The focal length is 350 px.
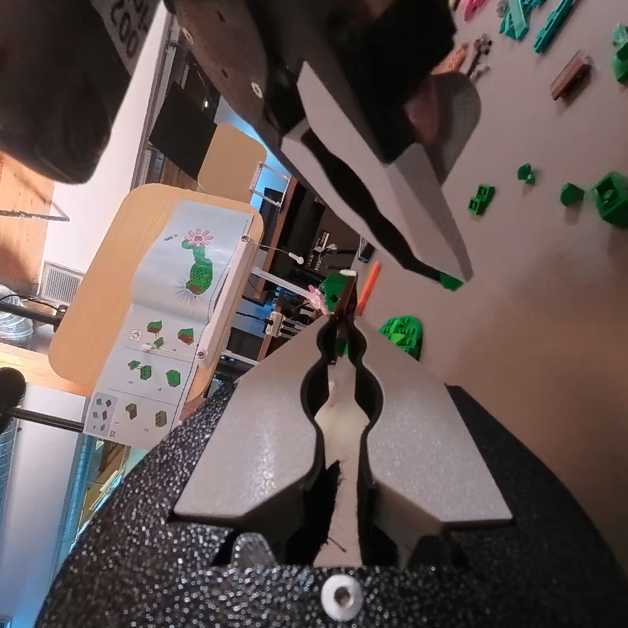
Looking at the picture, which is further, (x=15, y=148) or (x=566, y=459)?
(x=15, y=148)

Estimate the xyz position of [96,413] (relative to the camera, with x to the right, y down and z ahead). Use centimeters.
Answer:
(-29.6, 14.1, 48.9)

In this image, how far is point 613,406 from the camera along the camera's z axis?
0.304 feet

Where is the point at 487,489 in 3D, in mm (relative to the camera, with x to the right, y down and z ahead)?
(34, 35, 63)

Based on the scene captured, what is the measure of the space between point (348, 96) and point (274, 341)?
1800 millimetres

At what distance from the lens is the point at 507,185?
0.197 meters

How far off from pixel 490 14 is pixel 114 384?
58.8 cm

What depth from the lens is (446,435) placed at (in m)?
0.076

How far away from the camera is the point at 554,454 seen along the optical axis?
10.4 centimetres

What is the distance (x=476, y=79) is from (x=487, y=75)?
22mm

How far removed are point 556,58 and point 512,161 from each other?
0.054m

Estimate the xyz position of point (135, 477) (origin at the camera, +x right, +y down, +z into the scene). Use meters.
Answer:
(-0.036, 0.033, 0.070)

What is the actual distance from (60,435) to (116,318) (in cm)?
458.8

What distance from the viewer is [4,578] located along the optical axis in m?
4.320

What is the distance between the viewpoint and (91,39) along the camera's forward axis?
0.411 ft

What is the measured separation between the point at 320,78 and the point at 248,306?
8.877 feet

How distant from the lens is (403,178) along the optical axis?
0.128m

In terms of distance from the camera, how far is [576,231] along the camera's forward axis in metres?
0.133

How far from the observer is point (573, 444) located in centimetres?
9.9
